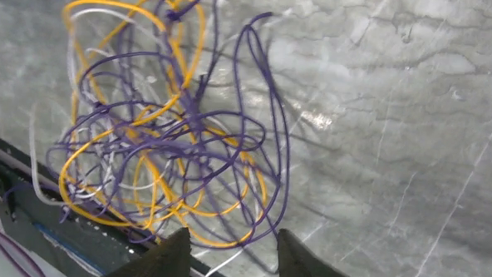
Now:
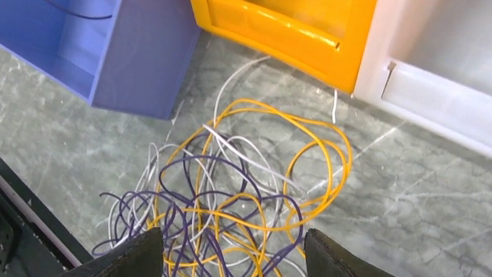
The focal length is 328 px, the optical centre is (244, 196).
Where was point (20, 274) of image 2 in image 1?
[26, 218]
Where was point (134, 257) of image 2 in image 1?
on the gripper
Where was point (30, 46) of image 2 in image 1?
out of view
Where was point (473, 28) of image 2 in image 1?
out of view
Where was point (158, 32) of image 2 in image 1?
out of view
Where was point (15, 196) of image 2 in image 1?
out of view
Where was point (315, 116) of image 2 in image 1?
out of view
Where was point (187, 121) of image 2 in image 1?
out of view
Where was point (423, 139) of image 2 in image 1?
out of view
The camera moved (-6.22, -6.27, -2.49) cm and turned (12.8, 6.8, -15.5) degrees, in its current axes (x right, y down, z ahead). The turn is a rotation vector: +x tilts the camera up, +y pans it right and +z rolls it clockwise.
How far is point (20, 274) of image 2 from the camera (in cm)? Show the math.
In image 1: (26, 218)
Lens distortion: small
Without the rotation = (26, 218) rotated by (-12.8, -6.8, 15.5) degrees = (-49, 226)
Parallax in x = -49 − 20 = -69 px
Pixels from centre = -49 − 244 = -293 px
Depth = (focal length × move right − pixels from centre × move ahead) ÷ parallax = (328 × (-6.22) − (-293) × (-2.49)) ÷ (-69) = (-2040.16 − 729.57) ÷ (-69) = -2769.73 ÷ (-69) = 40.1 cm
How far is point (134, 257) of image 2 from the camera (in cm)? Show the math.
In image 1: it moves with the camera, so can't triangulate
Depth ≈ 11.0 cm
